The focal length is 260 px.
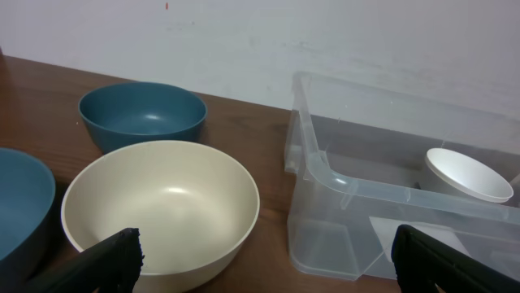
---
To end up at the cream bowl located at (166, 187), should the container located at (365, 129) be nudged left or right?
Left.

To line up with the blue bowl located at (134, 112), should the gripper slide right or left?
Left.

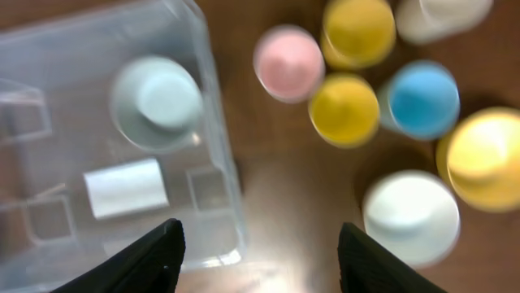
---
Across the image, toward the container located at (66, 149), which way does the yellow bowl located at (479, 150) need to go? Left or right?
Left.

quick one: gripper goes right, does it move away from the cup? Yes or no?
No.

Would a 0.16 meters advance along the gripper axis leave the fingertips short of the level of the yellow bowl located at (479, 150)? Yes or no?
Yes.

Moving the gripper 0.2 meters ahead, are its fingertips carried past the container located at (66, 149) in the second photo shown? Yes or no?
No.

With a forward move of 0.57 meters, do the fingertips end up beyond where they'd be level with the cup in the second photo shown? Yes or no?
Yes.

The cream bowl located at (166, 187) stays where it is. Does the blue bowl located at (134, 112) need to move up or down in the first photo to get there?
Down.

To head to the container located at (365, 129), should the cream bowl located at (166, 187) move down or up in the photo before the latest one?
Up.

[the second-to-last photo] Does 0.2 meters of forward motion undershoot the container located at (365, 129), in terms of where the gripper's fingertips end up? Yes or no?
Yes.

